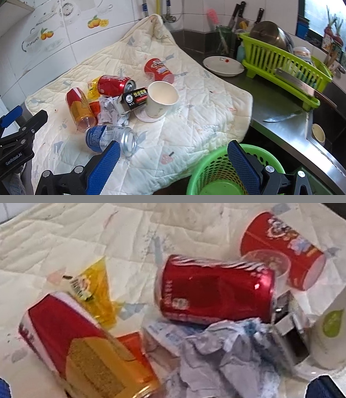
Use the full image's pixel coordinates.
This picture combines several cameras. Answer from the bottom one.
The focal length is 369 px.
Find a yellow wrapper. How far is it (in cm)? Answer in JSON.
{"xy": [93, 287], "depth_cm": 44.7}
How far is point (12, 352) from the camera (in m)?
0.414
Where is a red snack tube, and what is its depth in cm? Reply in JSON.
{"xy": [284, 248], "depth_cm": 45.3}
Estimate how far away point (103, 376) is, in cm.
28.9
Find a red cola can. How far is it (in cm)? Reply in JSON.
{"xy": [212, 288], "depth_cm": 33.2}
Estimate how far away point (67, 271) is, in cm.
50.5
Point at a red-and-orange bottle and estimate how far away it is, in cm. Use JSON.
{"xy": [90, 362], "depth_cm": 29.7}
